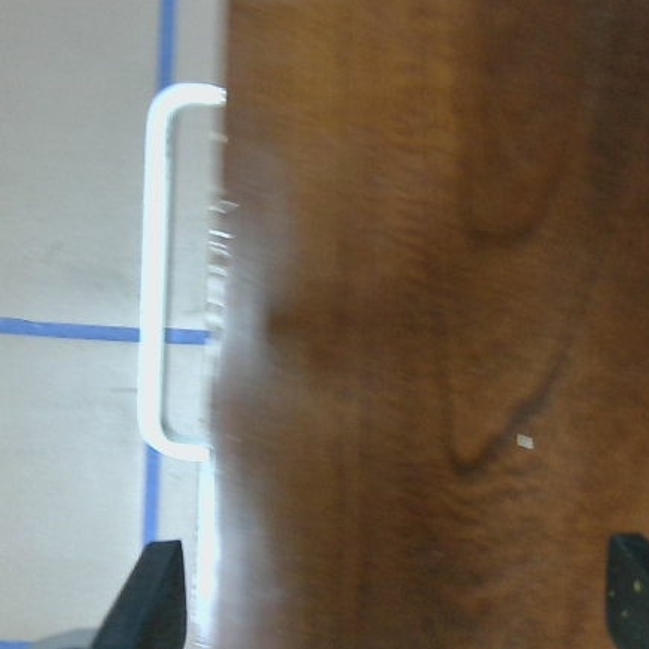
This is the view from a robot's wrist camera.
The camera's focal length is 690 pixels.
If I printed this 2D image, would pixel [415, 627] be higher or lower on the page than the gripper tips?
Pixel [415, 627] is lower in the 2D image.
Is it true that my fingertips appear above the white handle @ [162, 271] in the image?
No.
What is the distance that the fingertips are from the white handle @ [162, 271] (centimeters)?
My estimate: 33.7 centimeters.
